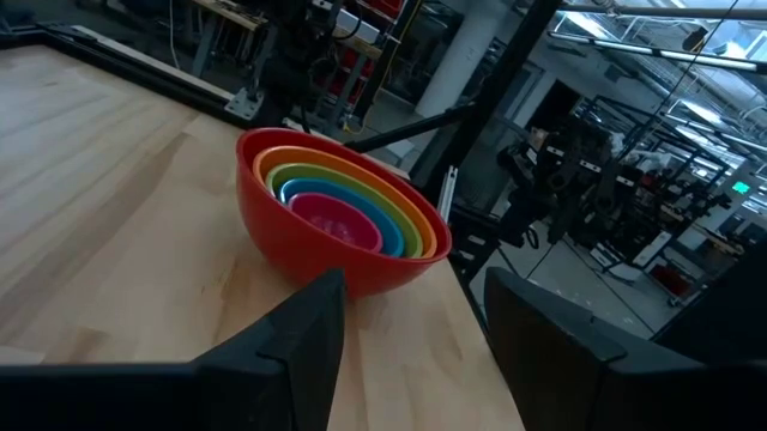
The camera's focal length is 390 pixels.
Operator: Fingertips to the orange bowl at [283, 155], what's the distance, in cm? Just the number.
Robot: 39.3
